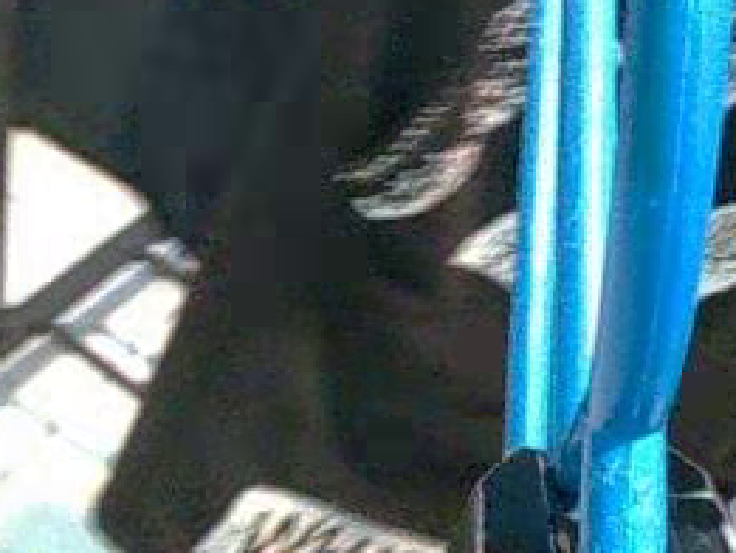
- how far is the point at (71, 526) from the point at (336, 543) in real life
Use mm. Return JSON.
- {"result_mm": 376}
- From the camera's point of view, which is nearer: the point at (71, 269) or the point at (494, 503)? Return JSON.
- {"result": "point at (494, 503)"}
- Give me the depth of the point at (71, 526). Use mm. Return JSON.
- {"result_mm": 897}
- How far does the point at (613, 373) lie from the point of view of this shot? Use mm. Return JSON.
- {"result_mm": 74}
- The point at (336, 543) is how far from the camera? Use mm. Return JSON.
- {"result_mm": 588}
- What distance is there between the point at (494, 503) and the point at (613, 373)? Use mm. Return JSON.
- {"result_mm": 18}
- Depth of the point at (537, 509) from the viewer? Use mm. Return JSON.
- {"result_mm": 84}
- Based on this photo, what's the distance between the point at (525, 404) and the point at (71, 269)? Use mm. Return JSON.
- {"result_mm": 790}
